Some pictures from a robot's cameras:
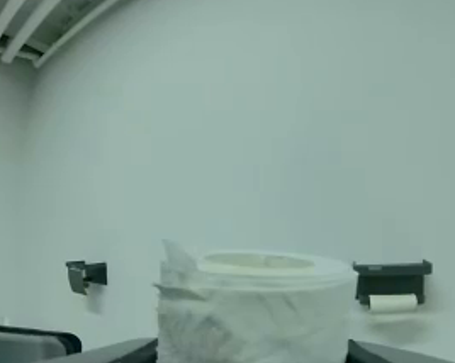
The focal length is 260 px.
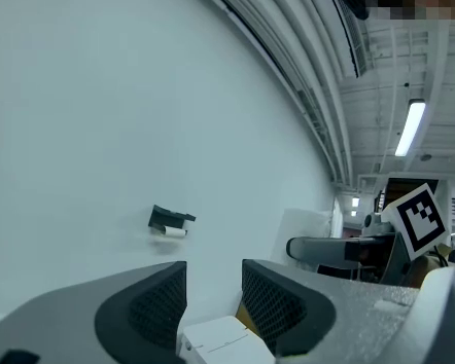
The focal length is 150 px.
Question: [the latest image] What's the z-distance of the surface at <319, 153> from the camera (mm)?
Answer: It's 2805 millimetres away.

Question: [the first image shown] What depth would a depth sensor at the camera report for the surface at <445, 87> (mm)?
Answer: It's about 556 millimetres away.

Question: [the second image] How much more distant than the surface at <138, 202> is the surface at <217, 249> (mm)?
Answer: Roughly 337 millimetres.

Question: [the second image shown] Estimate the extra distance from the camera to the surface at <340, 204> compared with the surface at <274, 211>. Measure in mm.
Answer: Roughly 4082 millimetres.

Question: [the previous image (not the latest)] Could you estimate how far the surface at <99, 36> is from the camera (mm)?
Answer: Estimated at 1532 millimetres.

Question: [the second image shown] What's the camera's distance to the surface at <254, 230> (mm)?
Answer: Roughly 1222 millimetres.

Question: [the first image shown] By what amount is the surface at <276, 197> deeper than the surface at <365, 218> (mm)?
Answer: 136 millimetres, approximately.

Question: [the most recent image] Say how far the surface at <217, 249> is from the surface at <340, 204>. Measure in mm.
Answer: Just about 6518 millimetres.

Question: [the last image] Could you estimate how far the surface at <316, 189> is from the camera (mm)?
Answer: Maybe 2607 millimetres.

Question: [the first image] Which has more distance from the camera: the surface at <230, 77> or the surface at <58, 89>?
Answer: The surface at <58, 89> is the farther one.

